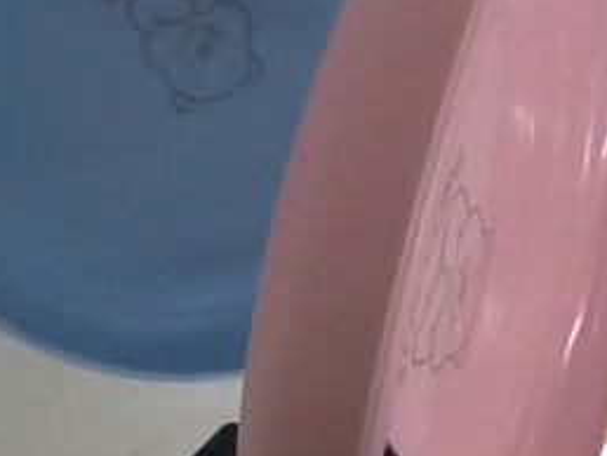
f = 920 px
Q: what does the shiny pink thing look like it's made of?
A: probably plastic
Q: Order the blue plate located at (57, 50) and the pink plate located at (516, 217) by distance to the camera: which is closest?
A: The pink plate.
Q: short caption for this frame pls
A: Pink plate held over a blue plate
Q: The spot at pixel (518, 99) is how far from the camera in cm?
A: Approximately 18.5 centimeters.
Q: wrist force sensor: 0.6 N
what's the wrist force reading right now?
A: 0.6 N
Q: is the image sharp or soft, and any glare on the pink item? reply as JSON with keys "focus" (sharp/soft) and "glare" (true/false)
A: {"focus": "soft", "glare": true}
